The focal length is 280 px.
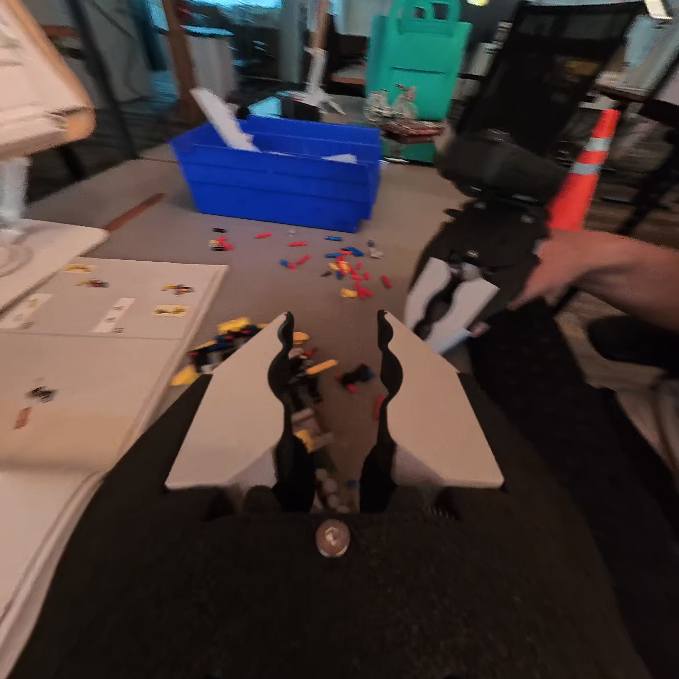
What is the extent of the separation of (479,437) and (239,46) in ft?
23.456

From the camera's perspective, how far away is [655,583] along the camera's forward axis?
160 mm

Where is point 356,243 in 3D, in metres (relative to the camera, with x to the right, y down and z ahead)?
(0.026, -0.147, 0.436)

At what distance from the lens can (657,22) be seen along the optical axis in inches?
142.50

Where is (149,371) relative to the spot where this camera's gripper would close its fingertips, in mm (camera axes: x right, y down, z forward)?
(-169, 43, 101)

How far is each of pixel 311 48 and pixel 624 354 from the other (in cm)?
146.6

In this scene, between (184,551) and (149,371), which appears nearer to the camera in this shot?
(184,551)

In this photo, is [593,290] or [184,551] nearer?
[184,551]

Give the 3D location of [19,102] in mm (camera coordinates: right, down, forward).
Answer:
(-320, -237, 285)

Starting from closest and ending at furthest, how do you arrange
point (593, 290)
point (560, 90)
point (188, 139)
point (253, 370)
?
point (253, 370), point (593, 290), point (188, 139), point (560, 90)

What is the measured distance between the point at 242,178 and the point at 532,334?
0.424 m

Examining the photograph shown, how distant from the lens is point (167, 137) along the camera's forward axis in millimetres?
3032

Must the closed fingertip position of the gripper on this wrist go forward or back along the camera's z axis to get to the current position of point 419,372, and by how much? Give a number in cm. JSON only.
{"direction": "back", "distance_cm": 5.9}

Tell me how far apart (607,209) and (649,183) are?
16.08 inches

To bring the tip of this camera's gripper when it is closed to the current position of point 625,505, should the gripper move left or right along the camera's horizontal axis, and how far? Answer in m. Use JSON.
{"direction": "right", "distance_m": 0.187}

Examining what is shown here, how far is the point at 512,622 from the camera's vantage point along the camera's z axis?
1.61 inches

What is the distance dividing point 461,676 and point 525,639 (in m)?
0.010

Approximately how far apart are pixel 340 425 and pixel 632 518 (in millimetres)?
198

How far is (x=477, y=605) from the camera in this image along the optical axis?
0.042 metres

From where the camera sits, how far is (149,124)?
330.5cm

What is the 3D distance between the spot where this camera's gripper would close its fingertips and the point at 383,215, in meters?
0.415

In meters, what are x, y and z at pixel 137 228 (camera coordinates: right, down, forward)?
(-0.302, -0.166, 0.426)

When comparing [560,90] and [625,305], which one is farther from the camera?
[560,90]

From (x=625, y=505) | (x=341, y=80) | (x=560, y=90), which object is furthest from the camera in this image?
(x=341, y=80)

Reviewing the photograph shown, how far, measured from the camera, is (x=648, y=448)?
0.956ft

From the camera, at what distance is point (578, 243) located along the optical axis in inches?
9.95

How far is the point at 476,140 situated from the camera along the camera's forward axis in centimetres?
16.3
